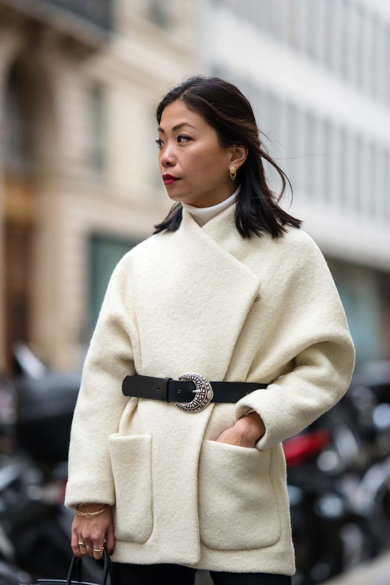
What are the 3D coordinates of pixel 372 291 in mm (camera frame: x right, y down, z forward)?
(5231, -25, 36657)

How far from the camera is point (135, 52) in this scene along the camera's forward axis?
23347 millimetres

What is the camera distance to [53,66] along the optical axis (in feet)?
68.5

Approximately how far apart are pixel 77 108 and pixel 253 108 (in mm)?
19087

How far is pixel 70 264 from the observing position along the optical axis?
70.0 ft

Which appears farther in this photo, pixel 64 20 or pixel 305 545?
pixel 64 20

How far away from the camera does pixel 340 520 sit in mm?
7033

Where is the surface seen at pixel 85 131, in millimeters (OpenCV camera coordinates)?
(-1939, -2857, 22162)

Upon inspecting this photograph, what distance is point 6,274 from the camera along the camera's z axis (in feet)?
68.1

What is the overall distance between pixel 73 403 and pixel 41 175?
621 inches

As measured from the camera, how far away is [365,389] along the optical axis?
9.52 metres

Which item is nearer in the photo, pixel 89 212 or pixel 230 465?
pixel 230 465

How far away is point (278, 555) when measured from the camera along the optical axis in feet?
8.58

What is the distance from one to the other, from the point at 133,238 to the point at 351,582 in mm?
17072

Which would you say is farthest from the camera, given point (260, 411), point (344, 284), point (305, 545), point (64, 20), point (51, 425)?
point (344, 284)

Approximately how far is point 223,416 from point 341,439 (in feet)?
17.6

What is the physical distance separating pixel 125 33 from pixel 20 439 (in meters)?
18.3

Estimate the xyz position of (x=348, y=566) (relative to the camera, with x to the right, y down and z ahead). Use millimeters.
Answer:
(942, 1674, 7536)

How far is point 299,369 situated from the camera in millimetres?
2645

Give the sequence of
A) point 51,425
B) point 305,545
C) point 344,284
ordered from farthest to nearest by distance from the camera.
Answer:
point 344,284, point 305,545, point 51,425

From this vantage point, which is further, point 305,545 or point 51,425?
point 305,545

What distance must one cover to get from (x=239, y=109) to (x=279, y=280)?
1.30 ft

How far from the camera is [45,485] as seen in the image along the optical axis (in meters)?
5.53
